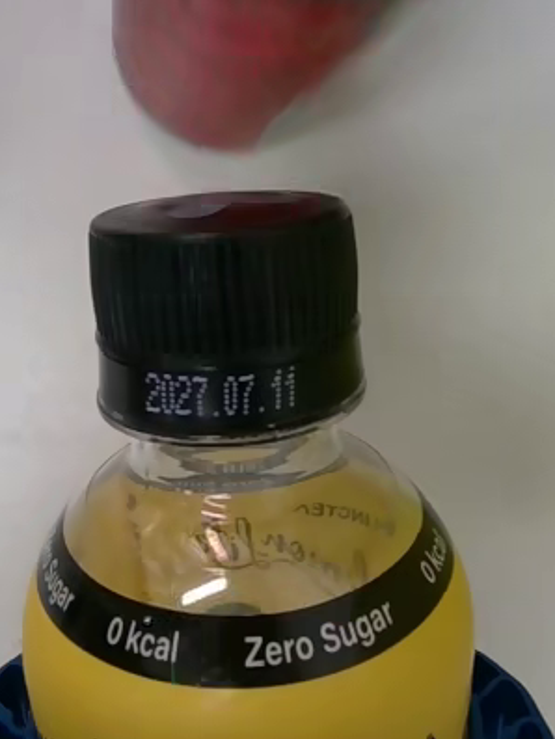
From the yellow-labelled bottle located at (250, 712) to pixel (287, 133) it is 13.5cm.
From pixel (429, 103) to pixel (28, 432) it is 12.7cm.
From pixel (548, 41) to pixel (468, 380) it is 8.8cm.
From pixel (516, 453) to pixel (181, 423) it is 13.7cm.
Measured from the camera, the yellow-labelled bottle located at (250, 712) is 8.5cm away.
